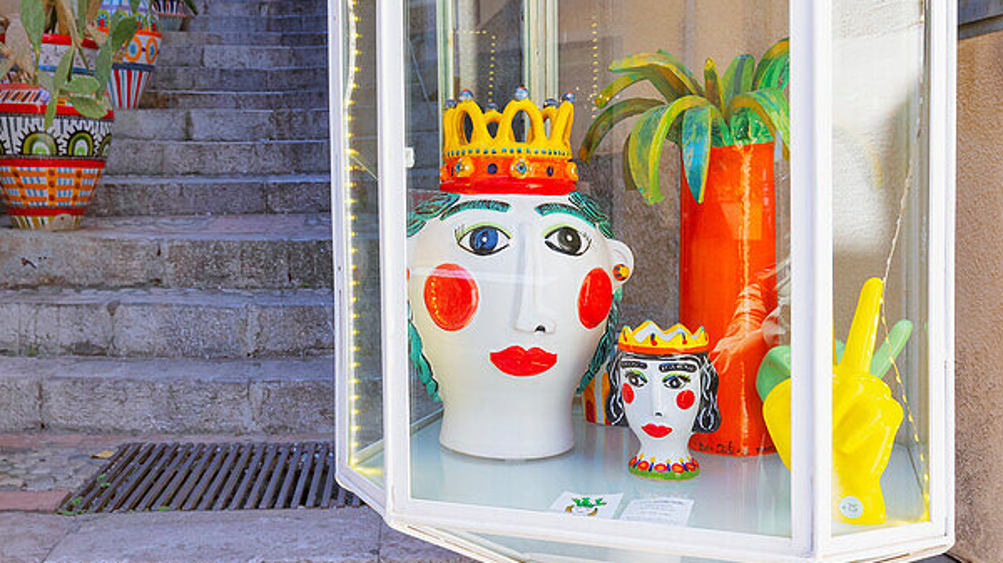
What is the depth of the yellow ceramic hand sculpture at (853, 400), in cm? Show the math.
Endpoints: (876, 277), (851, 522)
Real size ≈ 22.5 cm
Apparent size = sqrt((876 - 851)^2 + (522 - 277)^2) = 246 px
Focal length ≈ 1080 px
Distance from the camera = focal length * real size / apparent size = 1080 * 22.5 / 246 = 98.8 cm
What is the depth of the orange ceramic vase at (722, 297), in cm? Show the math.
Endpoints: (728, 145), (728, 455)
Real size ≈ 34.8 cm
Apparent size = 455 - 145 = 310 px
Distance from the camera = focal length * real size / apparent size = 1080 * 34.8 / 310 = 121.2 cm
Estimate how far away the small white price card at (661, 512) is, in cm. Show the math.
Endpoints: (624, 508), (690, 513)
Real size ≈ 6.5 cm
Apparent size = sqrt((690 - 624)^2 + (513 - 508)^2) = 66 px
Distance from the camera = focal length * real size / apparent size = 1080 * 6.5 / 66 = 106.4 cm
